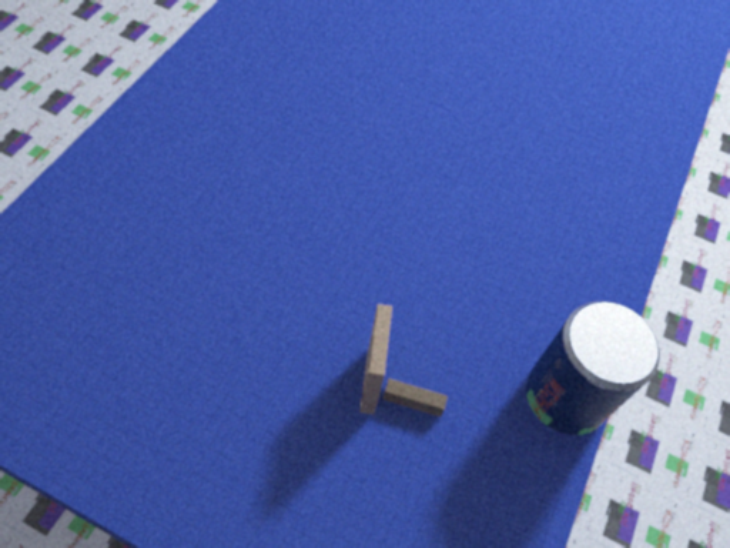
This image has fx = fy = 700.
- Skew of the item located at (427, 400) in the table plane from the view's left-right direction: 16°
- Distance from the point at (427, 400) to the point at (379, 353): 0.081 metres
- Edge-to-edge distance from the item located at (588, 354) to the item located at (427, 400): 0.073 metres
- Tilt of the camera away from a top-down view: 32°
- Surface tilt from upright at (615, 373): 90°
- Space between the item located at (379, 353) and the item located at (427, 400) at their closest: 0.006 metres
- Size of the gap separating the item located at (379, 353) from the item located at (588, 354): 0.130 metres
